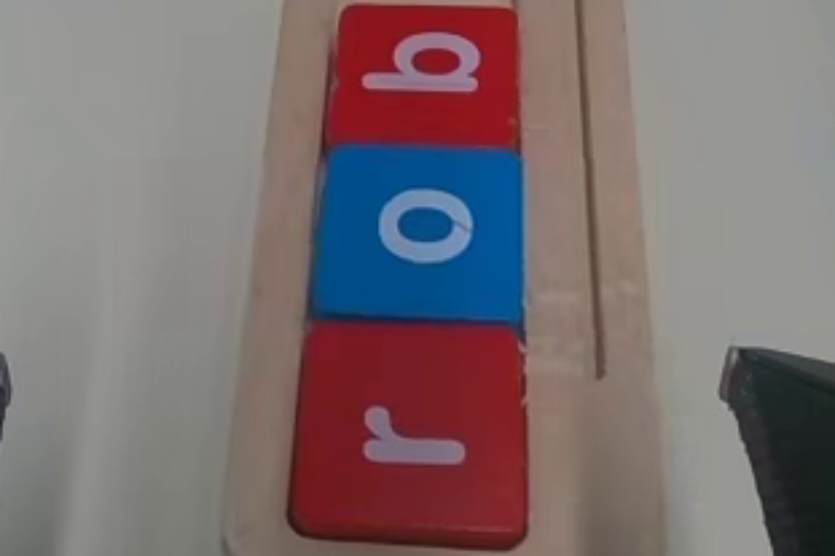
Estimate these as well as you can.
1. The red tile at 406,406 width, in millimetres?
The real-world width of the red tile at 406,406 is close to 31 mm.
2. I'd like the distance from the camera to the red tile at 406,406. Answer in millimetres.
The estimated depth of the red tile at 406,406 from the camera is 147 mm.
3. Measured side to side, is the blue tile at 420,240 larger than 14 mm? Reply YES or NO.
YES
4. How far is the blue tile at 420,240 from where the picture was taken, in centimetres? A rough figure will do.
The distance between the lens and the blue tile at 420,240 is 16 cm.
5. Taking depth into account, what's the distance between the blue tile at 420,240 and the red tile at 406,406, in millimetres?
The vector from the blue tile at 420,240 to the red tile at 406,406 has a length of 27 mm.
